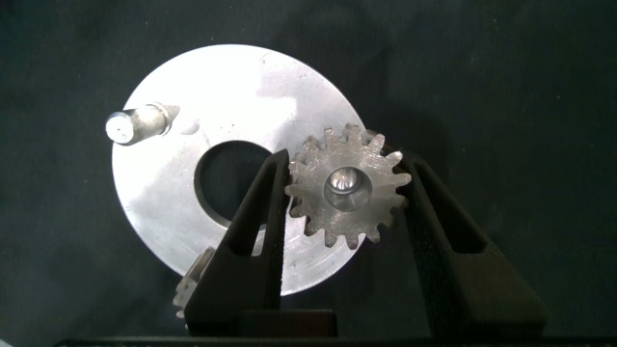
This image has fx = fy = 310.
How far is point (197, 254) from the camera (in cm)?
17.7
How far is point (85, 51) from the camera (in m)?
0.153
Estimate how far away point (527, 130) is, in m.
0.146
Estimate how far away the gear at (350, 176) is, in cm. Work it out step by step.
Real size ~ 3.8 cm
Edges: (316, 233), (377, 134)
Size in the image = sqrt((377 - 316)**2 + (233 - 134)**2) = 116 px
Distance = focal length * real size / size in the image = 310 * 3.8 / 116 = 10.2 cm
